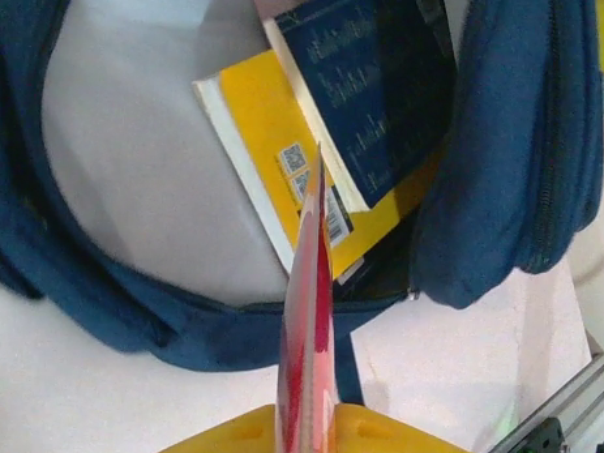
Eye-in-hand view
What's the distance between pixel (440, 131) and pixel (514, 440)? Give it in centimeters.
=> 34.2 centimeters
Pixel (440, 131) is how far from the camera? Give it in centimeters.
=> 35.6 centimeters
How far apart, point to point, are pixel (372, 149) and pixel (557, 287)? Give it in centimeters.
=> 45.3 centimeters
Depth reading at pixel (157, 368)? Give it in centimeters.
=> 27.7 centimeters
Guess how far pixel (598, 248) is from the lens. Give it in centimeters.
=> 70.7 centimeters
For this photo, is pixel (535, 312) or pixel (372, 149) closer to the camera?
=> pixel (372, 149)
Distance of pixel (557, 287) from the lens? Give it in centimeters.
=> 65.1 centimeters
